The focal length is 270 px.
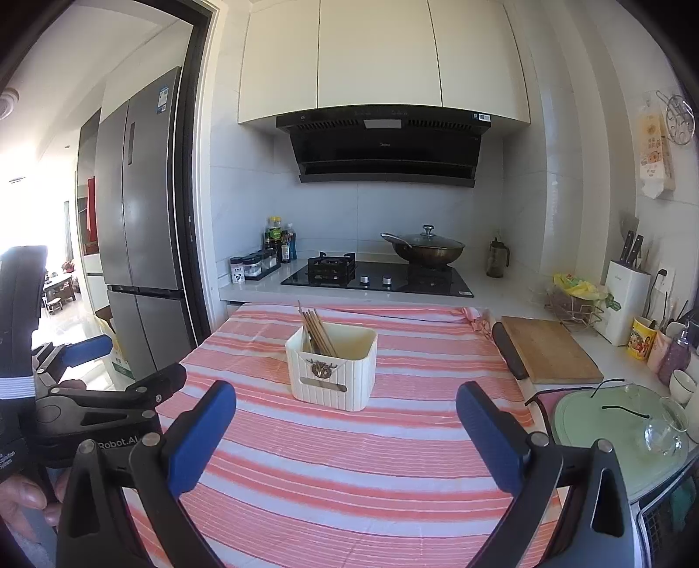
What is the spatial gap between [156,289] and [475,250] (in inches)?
64.05

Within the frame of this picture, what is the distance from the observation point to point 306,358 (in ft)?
1.56

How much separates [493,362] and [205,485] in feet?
2.26

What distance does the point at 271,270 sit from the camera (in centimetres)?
124.4

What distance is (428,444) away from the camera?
0.41 meters

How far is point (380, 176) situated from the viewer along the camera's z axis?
1.19 metres

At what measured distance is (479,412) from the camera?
0.310ft

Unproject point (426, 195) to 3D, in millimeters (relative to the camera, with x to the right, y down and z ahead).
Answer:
(416, -546, 1257)

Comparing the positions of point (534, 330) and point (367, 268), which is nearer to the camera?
point (534, 330)

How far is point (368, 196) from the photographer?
52.18 inches

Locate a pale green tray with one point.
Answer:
(621,433)

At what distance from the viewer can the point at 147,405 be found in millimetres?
109

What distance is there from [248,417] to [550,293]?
3.302ft

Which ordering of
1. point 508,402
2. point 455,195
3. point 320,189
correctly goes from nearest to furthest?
point 508,402 → point 455,195 → point 320,189

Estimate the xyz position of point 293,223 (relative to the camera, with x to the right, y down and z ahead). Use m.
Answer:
(-0.289, -0.440, 1.454)

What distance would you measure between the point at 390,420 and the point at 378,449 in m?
0.07

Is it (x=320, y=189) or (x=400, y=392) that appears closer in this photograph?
(x=400, y=392)

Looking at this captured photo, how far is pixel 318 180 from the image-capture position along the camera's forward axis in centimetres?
126.9
